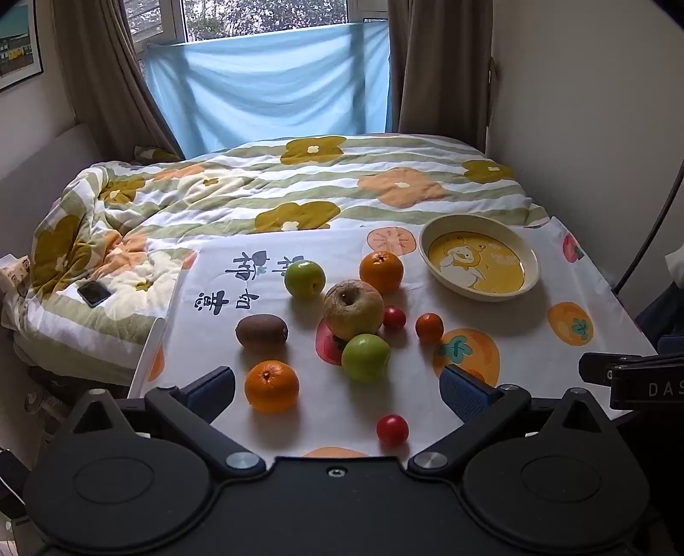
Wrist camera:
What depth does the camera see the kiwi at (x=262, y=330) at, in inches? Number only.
14.5

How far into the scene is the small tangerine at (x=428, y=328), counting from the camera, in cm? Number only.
36.7

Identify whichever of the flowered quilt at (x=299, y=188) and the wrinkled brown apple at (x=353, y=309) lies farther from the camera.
flowered quilt

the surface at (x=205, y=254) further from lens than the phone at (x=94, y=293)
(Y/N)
N

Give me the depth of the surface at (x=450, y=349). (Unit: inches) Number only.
14.7

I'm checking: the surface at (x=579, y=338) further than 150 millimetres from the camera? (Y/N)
Y

